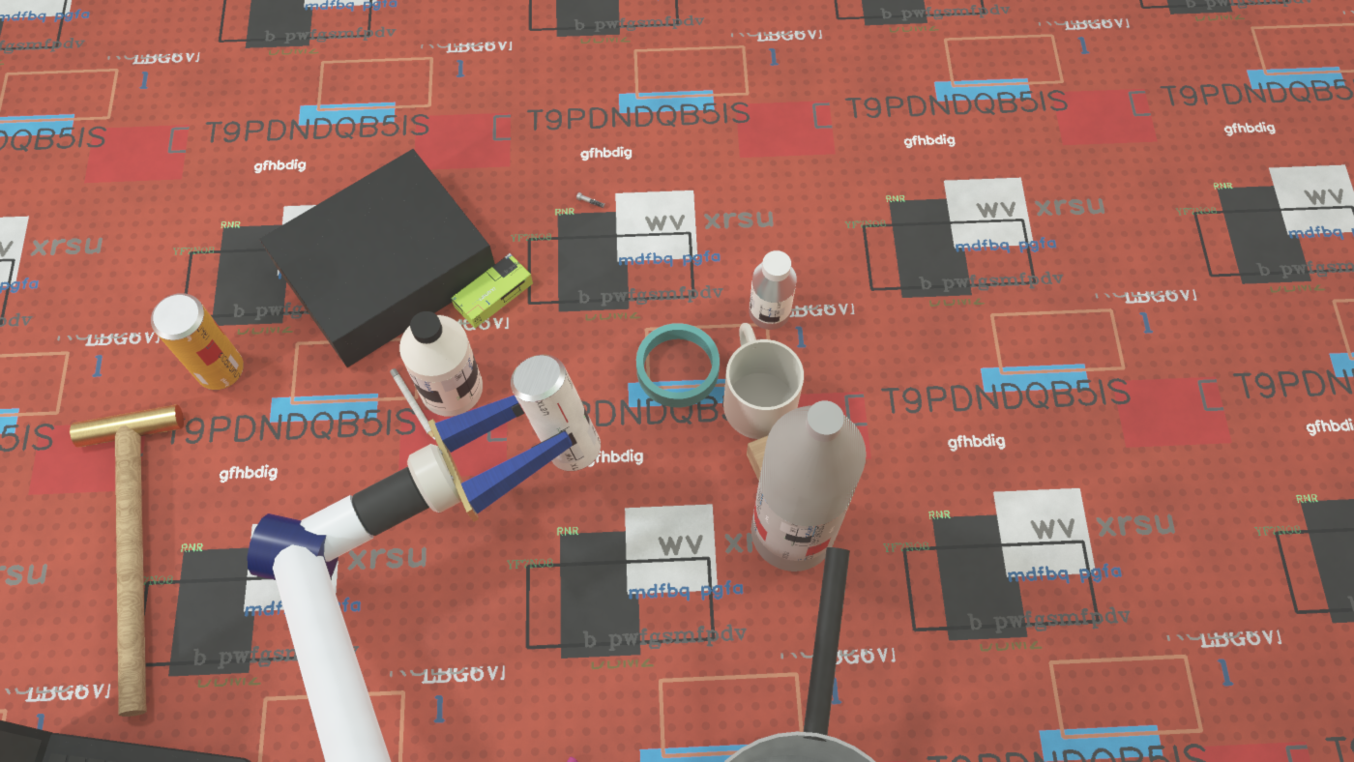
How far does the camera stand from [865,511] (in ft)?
4.253

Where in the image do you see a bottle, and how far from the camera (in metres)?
(441, 364), 1.238 metres

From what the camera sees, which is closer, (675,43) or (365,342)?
(365,342)

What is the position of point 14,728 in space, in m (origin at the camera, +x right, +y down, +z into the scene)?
(-0.623, 0.327, 1.155)

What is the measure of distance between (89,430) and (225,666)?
301 millimetres

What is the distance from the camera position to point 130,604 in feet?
4.036

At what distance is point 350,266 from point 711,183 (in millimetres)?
431

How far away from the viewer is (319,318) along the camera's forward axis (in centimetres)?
131.6

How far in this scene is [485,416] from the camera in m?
1.192

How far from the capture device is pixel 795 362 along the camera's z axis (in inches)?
50.56

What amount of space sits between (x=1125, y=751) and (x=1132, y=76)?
822 mm

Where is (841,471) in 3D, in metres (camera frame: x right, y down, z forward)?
(0.140, 0.077, 1.044)

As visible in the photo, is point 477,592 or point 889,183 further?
point 889,183

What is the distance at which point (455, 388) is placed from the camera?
4.206 ft

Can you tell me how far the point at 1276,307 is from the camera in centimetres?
139.5

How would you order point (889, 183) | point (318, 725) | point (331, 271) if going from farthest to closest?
point (889, 183) > point (331, 271) > point (318, 725)

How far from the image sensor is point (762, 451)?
50.66 inches

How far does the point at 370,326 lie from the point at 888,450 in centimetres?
57.6
